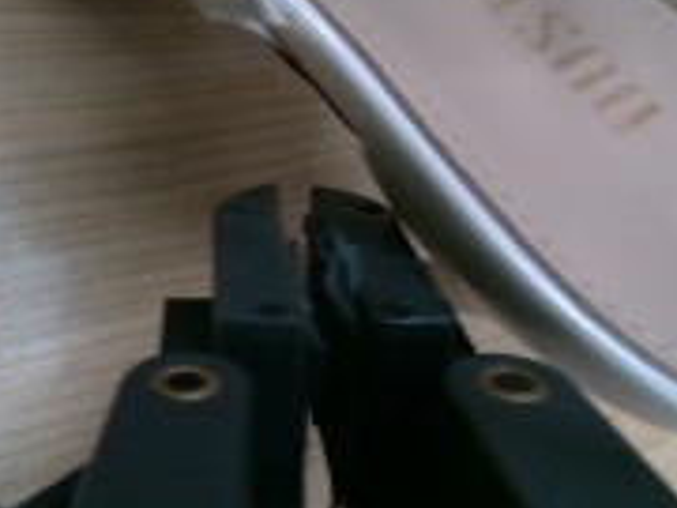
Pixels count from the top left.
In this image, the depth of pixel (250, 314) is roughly 80 millimetres.
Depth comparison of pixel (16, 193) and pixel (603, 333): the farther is pixel (16, 193).
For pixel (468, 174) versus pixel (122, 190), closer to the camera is pixel (468, 174).
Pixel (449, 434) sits 75 millimetres from the camera.
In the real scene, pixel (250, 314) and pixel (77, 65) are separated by 67 millimetres, point to point.
